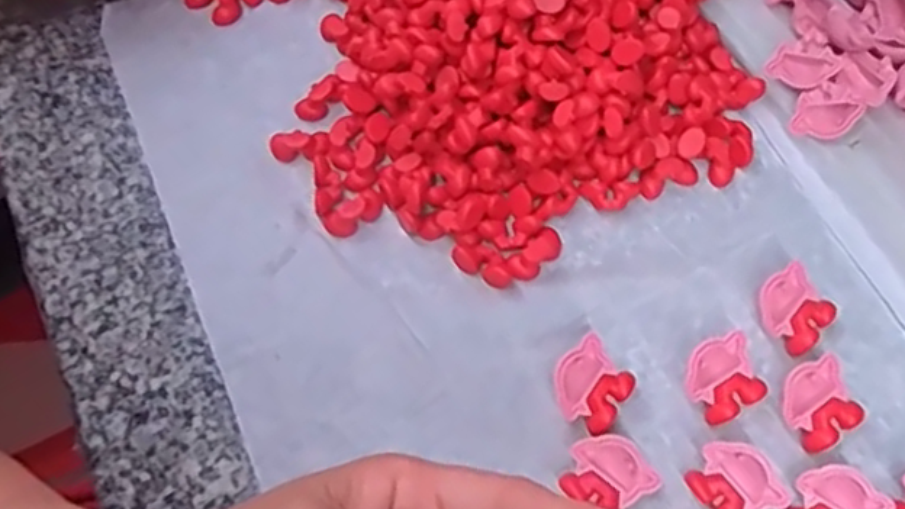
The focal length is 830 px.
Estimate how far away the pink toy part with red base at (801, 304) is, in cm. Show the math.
Endpoints: (765, 281), (817, 342)
True size ≈ 3.8 cm
Size in the image = √((817 - 765)² + (342 - 281)²) = 80 px
Distance from the camera = focal length · true size / size in the image = 830 · 3.8 / 80 = 39.4 cm
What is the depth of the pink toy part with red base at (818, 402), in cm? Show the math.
Endpoints: (793, 368), (835, 445)
True size ≈ 4.0 cm
Size in the image = √((835 - 793)² + (445 - 368)²) = 88 px
Distance from the camera = focal length · true size / size in the image = 830 · 4.0 / 88 = 37.7 cm
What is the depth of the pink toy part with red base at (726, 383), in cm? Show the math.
Endpoints: (703, 341), (736, 416)
True size ≈ 3.7 cm
Size in the image = √((736 - 703)² + (416 - 341)²) = 82 px
Distance from the camera = focal length · true size / size in the image = 830 · 3.7 / 82 = 37.5 cm
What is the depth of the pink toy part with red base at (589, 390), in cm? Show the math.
Endpoints: (558, 361), (614, 423)
True size ≈ 3.8 cm
Size in the image = √((614 - 558)² + (423 - 361)²) = 84 px
Distance from the camera = focal length · true size / size in the image = 830 · 3.8 / 84 = 37.5 cm
